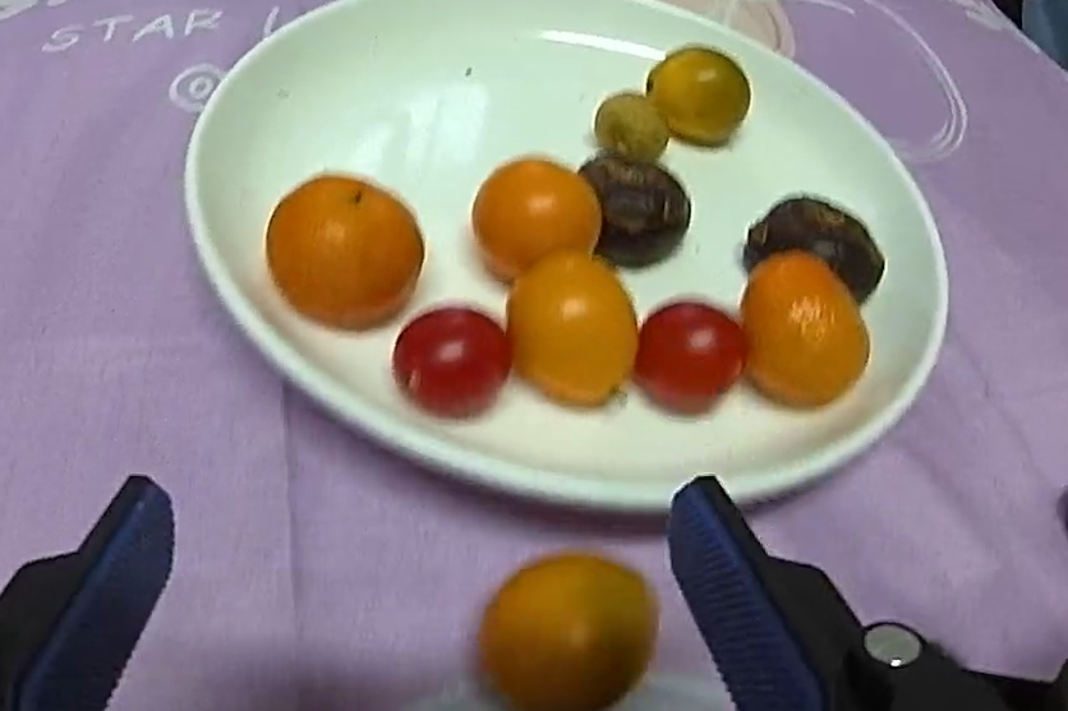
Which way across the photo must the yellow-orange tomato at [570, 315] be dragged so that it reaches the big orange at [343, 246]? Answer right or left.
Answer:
left
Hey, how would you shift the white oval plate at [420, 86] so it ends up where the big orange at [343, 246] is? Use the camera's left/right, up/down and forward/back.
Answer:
left: 2.1 cm, down: 7.0 cm, back: 10.9 cm
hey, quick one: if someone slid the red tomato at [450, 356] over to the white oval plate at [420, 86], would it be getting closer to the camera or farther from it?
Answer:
farther
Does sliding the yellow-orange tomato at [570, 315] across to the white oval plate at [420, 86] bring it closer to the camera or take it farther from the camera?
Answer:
farther
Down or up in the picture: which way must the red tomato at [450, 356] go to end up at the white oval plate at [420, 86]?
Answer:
up
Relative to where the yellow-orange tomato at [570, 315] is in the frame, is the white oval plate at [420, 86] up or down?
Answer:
up
